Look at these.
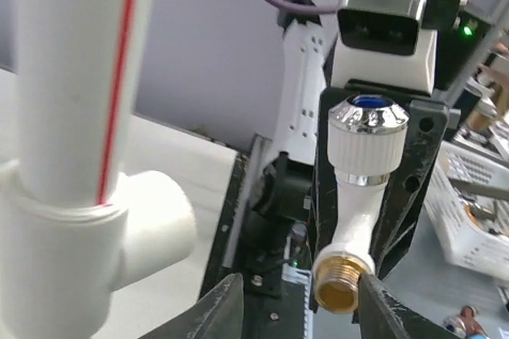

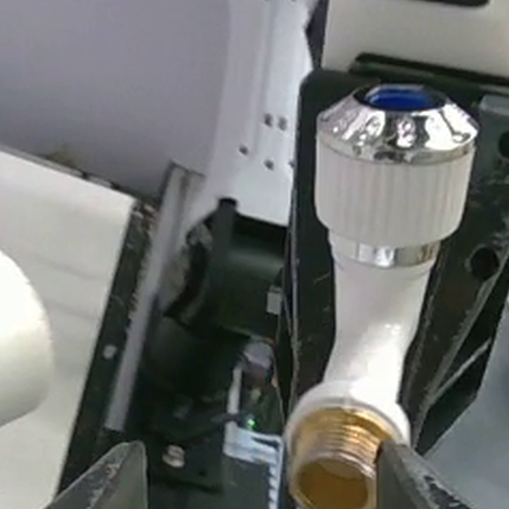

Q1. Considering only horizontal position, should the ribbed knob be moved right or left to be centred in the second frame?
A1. Left.

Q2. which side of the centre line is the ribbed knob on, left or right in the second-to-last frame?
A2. Right.

